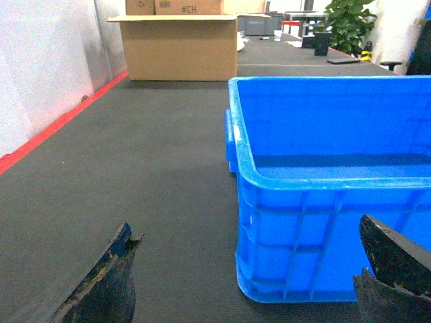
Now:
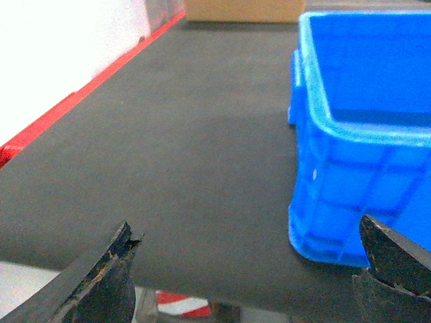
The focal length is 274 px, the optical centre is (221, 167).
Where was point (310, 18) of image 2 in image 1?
[238, 82]
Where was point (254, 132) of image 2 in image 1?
[198, 182]
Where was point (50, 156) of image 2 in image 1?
out of view
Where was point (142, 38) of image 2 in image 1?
[85, 96]
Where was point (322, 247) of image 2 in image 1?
[268, 288]
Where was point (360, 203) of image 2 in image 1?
[292, 242]
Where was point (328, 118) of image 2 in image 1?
[254, 170]
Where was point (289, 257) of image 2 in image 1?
[239, 303]
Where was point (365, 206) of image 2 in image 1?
[296, 244]
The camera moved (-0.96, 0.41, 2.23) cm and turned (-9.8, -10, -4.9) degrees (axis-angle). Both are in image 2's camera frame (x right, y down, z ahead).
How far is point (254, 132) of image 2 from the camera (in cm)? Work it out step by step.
In image 1: (198, 182)
Lens distortion: small
Without the rotation = (198, 182) rotated by (9.8, 10, 4.9) degrees = (247, 135)
Disparity in x = 247 - 254 = -7 px, too small to triangulate
Depth ≈ 48.4 cm
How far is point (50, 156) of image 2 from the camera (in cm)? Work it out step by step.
In image 1: out of view, so can't triangulate
Depth ≈ 46.2 cm
